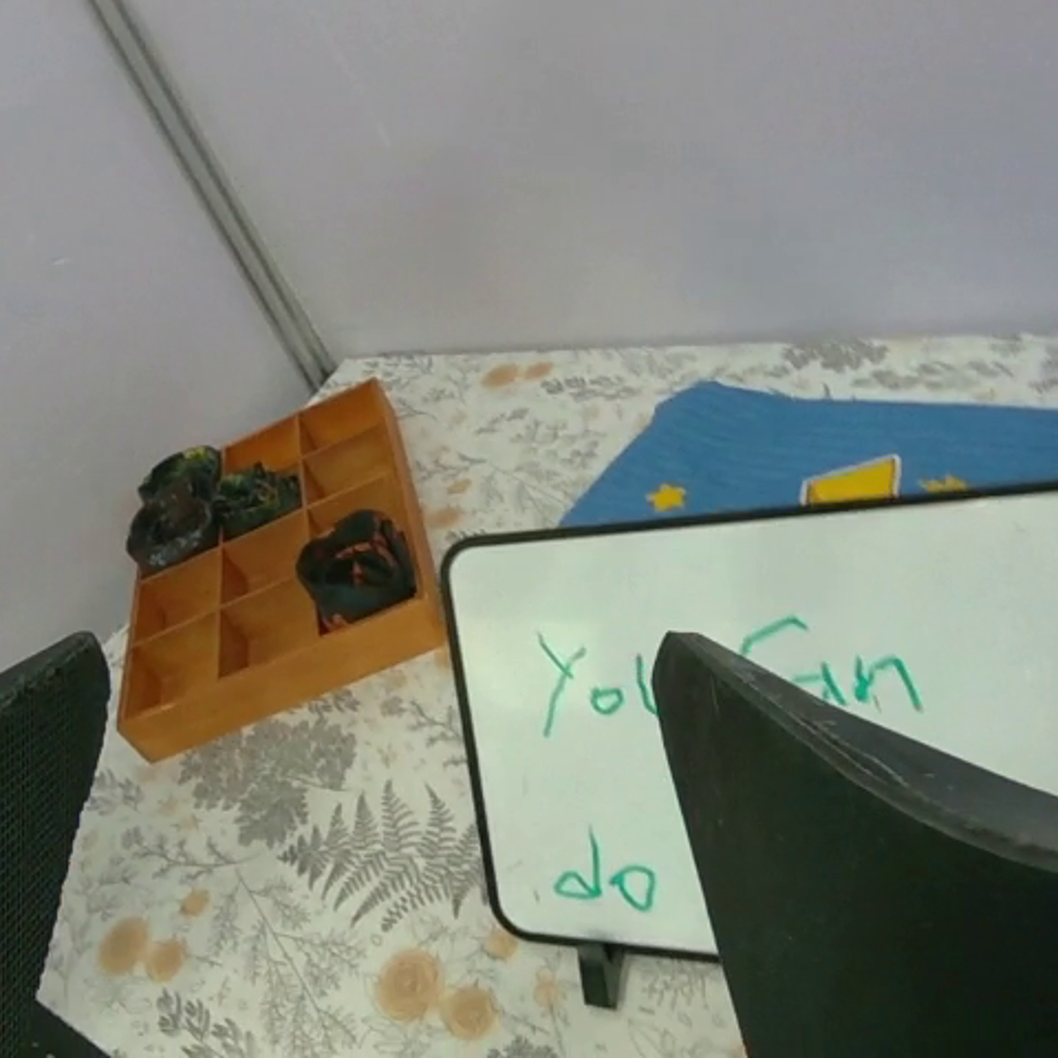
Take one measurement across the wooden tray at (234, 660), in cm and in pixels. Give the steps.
Physical size ≈ 27.3 cm
Edges: (130, 628), (419, 507)
Size in the image = √((419 − 130)² + (628 − 507)²) = 313 px
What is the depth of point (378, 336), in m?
1.061
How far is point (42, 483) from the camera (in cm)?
89.4
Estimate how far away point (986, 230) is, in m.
0.654
